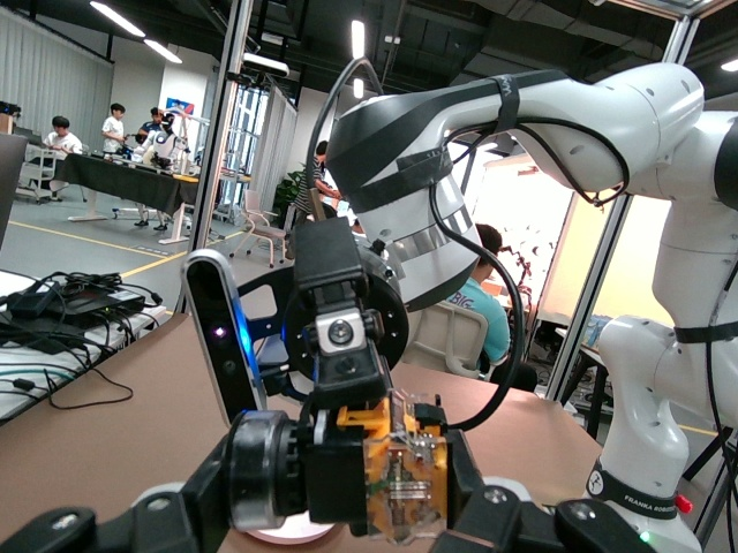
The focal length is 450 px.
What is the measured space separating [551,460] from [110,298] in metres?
1.219

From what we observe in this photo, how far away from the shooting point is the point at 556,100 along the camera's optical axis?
1.452 ft

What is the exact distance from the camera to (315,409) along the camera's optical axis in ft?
0.445

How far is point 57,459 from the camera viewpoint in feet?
2.182

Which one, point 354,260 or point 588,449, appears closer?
point 354,260

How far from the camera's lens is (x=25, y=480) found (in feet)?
2.009

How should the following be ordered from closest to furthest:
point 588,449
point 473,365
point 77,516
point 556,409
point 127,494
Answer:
point 77,516 → point 127,494 → point 588,449 → point 556,409 → point 473,365

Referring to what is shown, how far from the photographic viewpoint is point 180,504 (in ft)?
0.369

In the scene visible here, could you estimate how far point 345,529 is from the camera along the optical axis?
670 millimetres

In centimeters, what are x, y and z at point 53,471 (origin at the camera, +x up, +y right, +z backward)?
(-27.4, -45.9, -63.8)

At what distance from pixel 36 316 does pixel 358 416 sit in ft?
3.859

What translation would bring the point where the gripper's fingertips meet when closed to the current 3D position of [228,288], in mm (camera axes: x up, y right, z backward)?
(59, -61, -58)

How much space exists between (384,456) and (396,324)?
136 millimetres

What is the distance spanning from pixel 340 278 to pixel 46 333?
1087 mm

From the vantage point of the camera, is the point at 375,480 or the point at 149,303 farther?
the point at 149,303

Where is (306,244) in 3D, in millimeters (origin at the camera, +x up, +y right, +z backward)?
(15, -27, -184)

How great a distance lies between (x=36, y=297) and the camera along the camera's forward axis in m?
1.056

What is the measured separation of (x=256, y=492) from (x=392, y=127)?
1.138 ft

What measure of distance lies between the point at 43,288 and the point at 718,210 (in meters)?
1.390

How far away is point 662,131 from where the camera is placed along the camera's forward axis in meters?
0.468

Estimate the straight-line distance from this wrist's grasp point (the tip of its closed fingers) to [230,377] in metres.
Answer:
0.094

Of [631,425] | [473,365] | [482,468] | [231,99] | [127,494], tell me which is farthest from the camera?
[473,365]

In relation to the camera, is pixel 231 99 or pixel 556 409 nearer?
pixel 231 99

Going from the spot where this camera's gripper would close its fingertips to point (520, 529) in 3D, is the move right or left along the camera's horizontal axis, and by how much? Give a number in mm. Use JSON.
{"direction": "right", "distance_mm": 45}

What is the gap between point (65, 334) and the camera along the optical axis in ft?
3.291

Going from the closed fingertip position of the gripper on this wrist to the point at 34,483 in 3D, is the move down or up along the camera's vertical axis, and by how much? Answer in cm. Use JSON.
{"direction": "down", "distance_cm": 21.6}

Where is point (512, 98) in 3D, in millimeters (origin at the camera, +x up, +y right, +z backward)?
(176, 134, -427)
